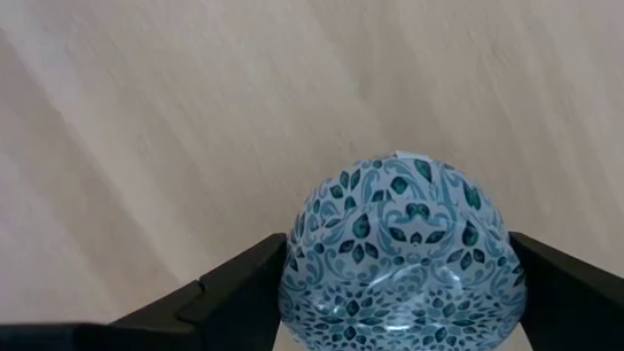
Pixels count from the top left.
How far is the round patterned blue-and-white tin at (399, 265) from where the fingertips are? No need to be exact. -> About 3 centimetres from the round patterned blue-and-white tin at (399, 265).
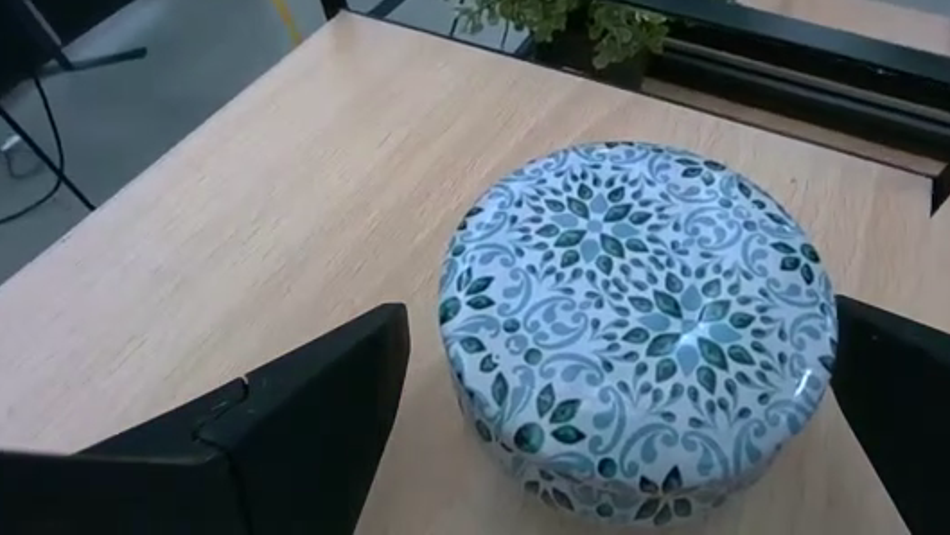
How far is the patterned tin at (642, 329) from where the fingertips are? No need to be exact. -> About 3 centimetres from the patterned tin at (642, 329).
